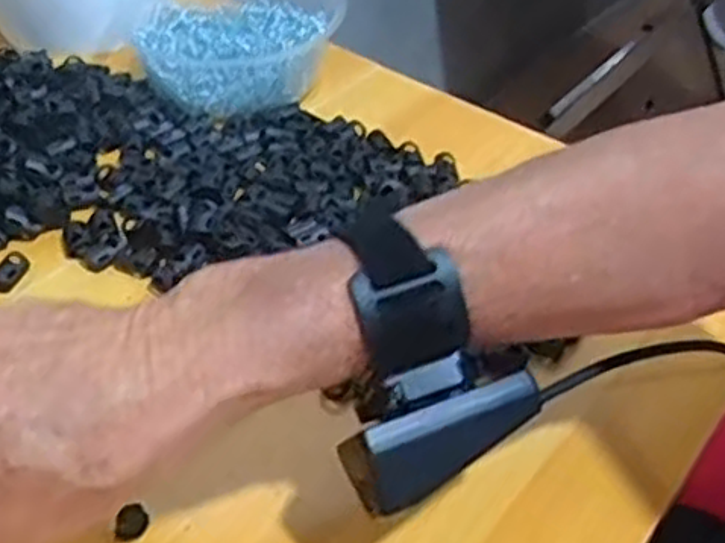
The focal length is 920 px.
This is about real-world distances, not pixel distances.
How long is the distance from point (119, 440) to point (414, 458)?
9.9 cm

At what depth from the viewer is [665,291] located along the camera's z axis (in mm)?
323

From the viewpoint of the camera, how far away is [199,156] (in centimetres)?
52.7

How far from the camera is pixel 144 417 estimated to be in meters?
0.290

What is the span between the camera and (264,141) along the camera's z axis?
0.535 m

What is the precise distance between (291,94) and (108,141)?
11.5 cm

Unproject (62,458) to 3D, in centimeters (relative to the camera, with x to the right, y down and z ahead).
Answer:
(-8.9, 5.5, 28.6)

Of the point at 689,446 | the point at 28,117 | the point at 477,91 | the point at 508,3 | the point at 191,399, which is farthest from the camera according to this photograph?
the point at 477,91

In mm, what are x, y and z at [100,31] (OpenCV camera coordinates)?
(-174, -160, 598)

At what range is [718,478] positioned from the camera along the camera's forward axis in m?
0.450

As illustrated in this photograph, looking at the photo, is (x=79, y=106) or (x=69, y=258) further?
(x=79, y=106)

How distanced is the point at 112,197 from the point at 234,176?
0.218 ft

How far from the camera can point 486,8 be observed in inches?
62.08

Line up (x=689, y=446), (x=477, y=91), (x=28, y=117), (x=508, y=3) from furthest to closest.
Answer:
(x=477, y=91) > (x=508, y=3) > (x=28, y=117) > (x=689, y=446)

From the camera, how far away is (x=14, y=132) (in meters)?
0.524

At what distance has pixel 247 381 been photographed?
29.4 cm

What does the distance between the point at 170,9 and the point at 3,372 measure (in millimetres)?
384

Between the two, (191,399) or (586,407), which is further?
(586,407)

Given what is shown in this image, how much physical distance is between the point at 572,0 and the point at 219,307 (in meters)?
1.370

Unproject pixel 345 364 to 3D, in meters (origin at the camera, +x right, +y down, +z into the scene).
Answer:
(-0.005, 0.030, 0.306)

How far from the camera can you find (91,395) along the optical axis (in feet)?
0.950

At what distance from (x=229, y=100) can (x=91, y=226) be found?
12.3 cm

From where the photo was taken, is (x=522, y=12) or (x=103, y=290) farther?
(x=522, y=12)
